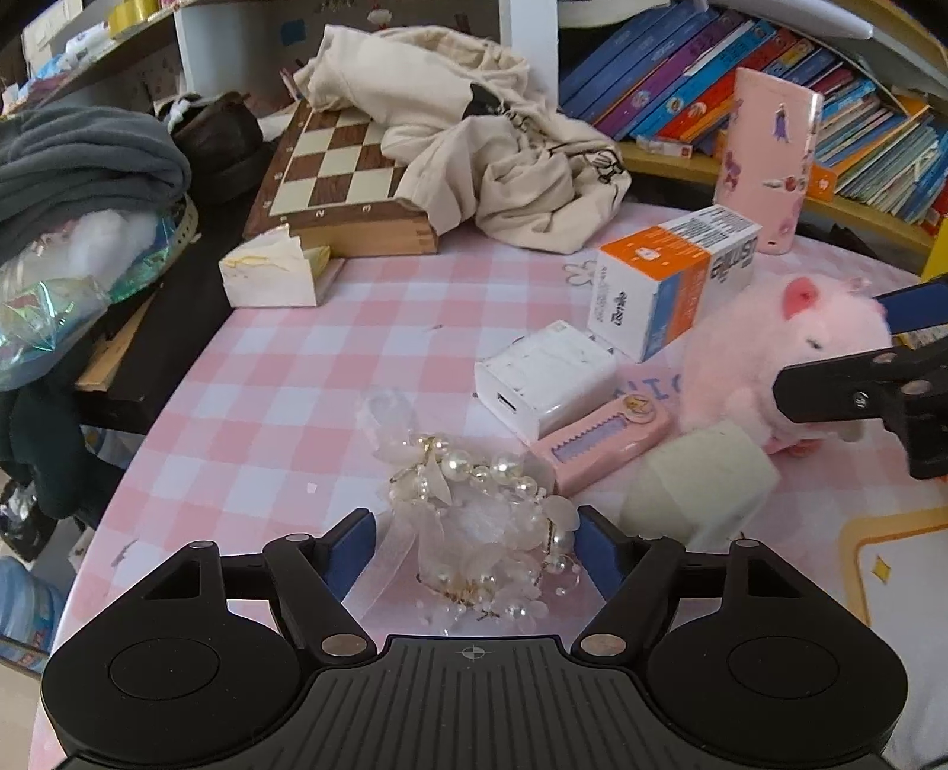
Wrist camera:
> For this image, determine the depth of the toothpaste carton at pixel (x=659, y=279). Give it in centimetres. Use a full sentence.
The camera sees the toothpaste carton at pixel (x=659, y=279) at a depth of 19.1 cm.
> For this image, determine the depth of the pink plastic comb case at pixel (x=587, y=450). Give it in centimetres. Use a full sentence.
The camera sees the pink plastic comb case at pixel (x=587, y=450) at a depth of 17.5 cm.
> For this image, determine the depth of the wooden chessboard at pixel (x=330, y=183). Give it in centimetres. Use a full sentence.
The camera sees the wooden chessboard at pixel (x=330, y=183) at a depth of 28.6 cm.
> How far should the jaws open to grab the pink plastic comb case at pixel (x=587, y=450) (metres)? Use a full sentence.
Edge to edge, the pink plastic comb case at pixel (x=587, y=450) spans 0.026 m.
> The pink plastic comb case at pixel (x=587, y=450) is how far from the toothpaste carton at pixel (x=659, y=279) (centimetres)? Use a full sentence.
A straight line from the toothpaste carton at pixel (x=659, y=279) to the pink plastic comb case at pixel (x=587, y=450) would be 9.0 cm long.
